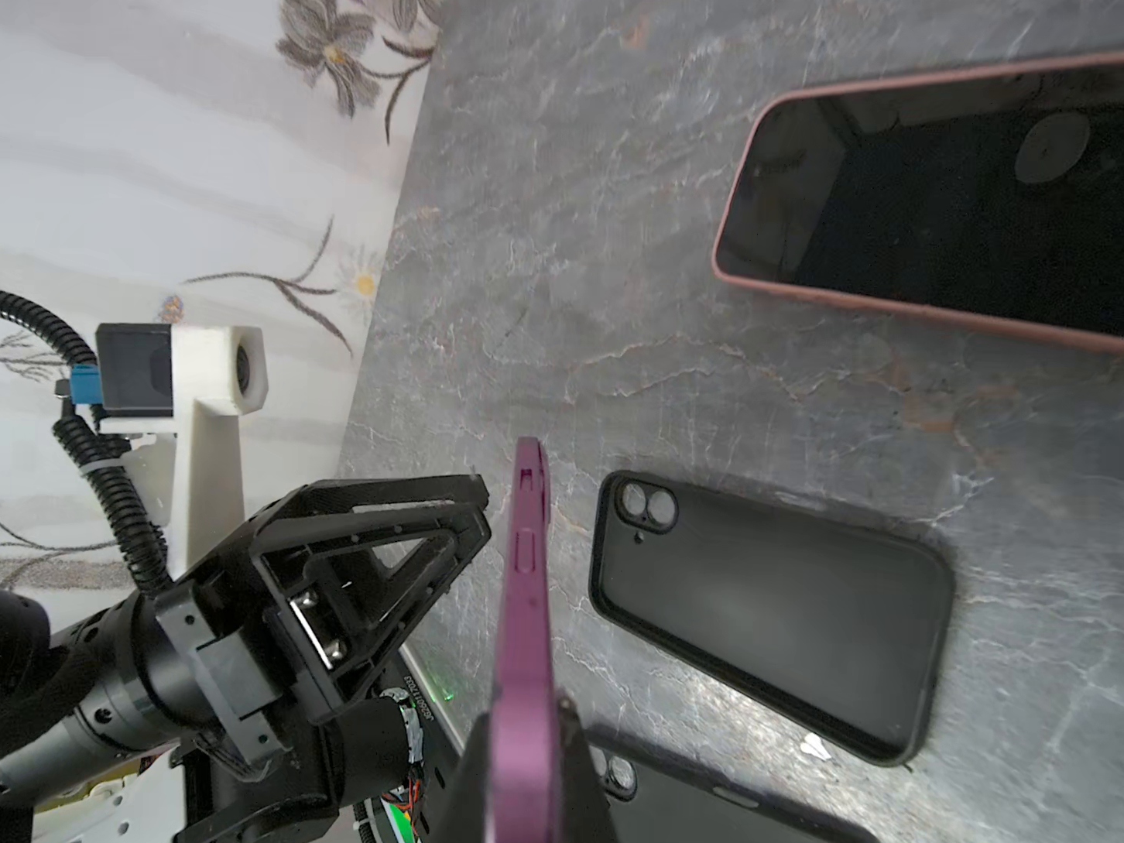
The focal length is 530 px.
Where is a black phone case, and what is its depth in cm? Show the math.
Location: (802, 604)
Opposite edges: (591, 569), (937, 664)
Apparent size = √((937 − 591)² + (664 − 569)²) = 359 px
Actual size ≈ 15.0 cm
Distance from the camera = focal length × actual size ÷ apparent size = 530 × 15.0 ÷ 359 = 22.1 cm
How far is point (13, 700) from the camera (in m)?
0.177
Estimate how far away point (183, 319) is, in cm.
50.2
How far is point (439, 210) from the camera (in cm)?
46.7
